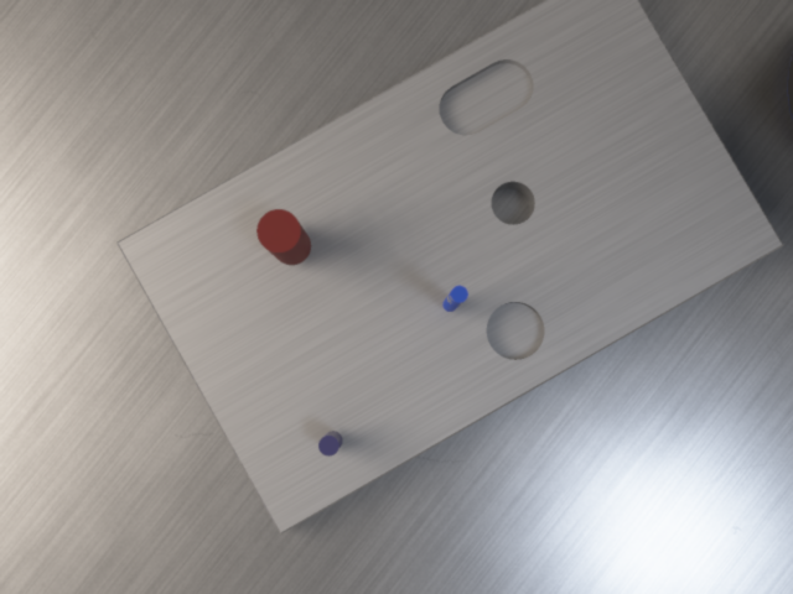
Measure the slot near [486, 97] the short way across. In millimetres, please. 15
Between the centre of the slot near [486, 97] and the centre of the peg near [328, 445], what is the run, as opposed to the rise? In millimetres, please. 103
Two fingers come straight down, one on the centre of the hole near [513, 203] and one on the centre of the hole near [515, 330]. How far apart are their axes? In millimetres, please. 35
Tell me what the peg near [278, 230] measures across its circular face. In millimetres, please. 11
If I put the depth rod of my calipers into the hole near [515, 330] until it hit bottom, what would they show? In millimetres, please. 5
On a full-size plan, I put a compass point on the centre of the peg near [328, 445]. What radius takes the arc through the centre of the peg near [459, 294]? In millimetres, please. 49
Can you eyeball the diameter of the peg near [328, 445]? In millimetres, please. 5
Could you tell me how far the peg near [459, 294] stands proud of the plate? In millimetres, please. 49
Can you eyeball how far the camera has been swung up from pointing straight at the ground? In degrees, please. 3
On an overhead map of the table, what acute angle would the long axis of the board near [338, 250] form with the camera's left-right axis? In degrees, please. 30
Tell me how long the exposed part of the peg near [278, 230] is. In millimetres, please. 37
